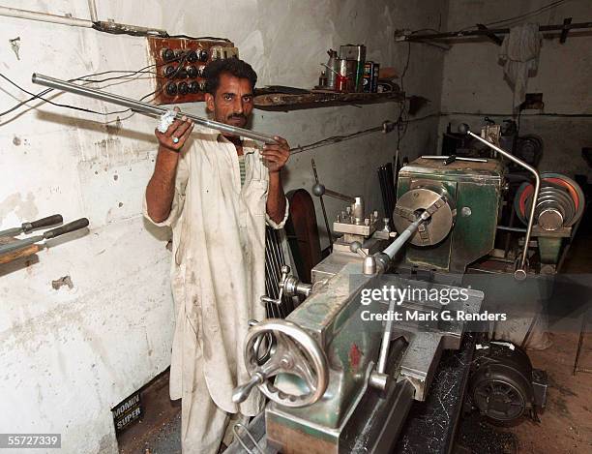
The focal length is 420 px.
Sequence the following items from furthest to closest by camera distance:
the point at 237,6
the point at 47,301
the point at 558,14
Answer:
1. the point at 558,14
2. the point at 237,6
3. the point at 47,301

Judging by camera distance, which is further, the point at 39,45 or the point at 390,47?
the point at 390,47

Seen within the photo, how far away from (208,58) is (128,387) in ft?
4.76

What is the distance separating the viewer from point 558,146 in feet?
18.2

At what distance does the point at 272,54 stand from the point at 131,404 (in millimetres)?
1939

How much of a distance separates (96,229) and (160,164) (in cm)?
41

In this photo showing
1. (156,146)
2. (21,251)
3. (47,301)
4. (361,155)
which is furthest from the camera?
(361,155)

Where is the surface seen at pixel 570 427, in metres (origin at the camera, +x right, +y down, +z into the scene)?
(1.39, 1.01, 2.11)

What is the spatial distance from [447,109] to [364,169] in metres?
3.00

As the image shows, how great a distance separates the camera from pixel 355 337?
89 centimetres

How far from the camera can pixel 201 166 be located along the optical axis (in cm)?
150

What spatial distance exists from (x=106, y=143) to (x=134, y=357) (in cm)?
89

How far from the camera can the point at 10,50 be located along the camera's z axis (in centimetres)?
120

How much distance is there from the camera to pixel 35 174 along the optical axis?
4.32ft

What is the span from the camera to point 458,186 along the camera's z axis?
162cm

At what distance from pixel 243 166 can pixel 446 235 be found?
848 millimetres

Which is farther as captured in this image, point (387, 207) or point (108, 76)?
point (387, 207)

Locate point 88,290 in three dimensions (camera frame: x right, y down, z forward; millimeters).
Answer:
(-765, 235, 1535)

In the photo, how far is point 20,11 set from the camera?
3.94 feet

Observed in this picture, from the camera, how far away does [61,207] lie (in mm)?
1409

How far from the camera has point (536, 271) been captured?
209 centimetres

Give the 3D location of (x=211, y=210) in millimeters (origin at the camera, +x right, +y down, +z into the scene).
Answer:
(-311, -61, 1532)

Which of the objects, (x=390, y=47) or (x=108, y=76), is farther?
(x=390, y=47)
